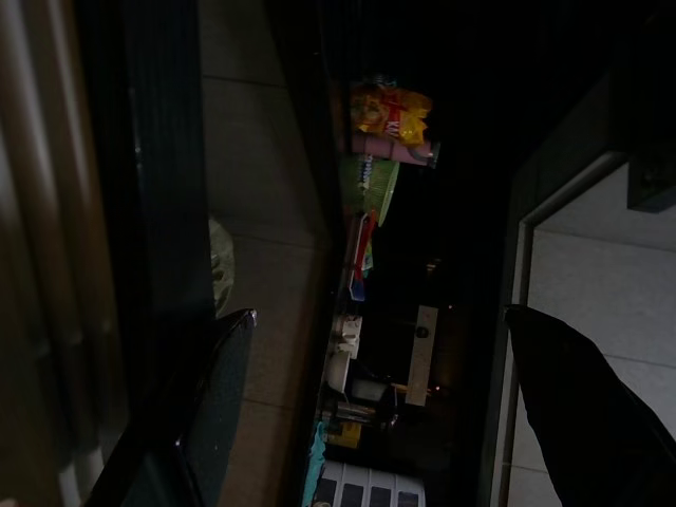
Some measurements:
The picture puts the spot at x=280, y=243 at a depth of 0.89 m.
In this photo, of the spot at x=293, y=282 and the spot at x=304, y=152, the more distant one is the spot at x=293, y=282.
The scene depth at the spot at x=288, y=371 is 0.86 m.
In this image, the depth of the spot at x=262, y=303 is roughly 0.87 m.
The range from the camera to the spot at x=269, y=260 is 0.88 m.
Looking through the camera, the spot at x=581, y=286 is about 0.98 m away.
